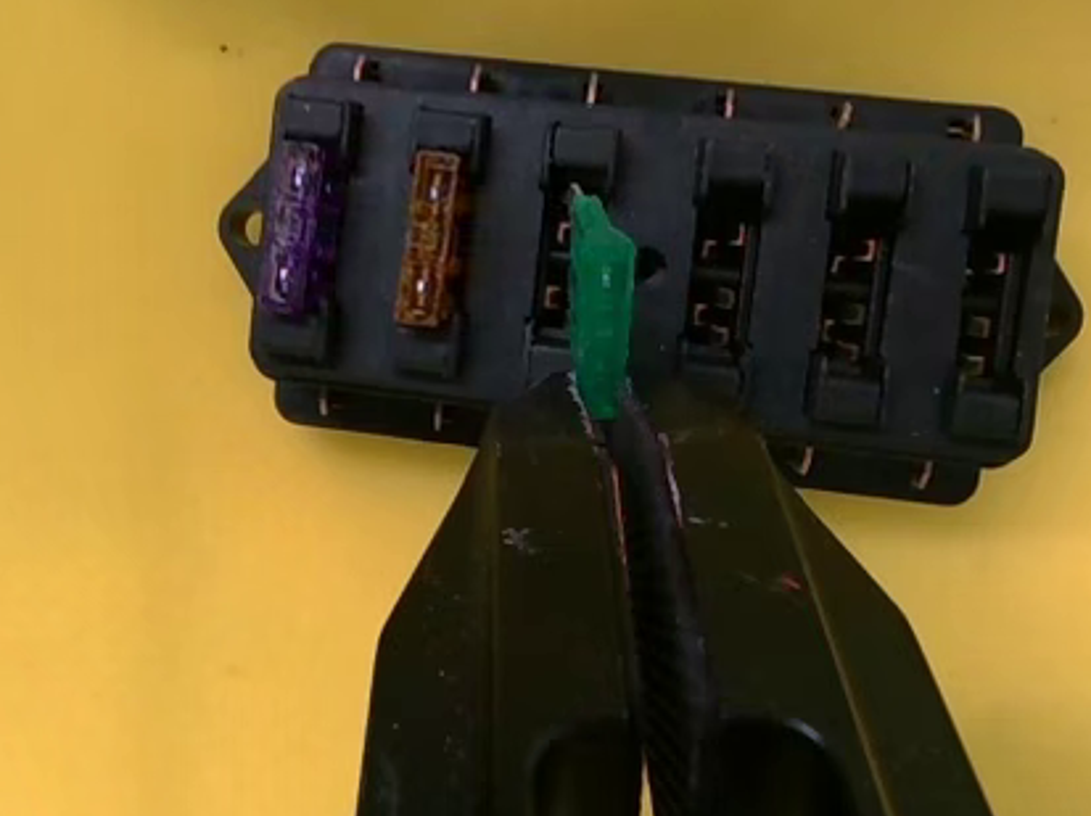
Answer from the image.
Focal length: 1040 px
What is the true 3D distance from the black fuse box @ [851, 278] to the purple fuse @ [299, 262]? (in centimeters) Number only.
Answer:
6
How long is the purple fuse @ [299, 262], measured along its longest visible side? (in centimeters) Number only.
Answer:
2
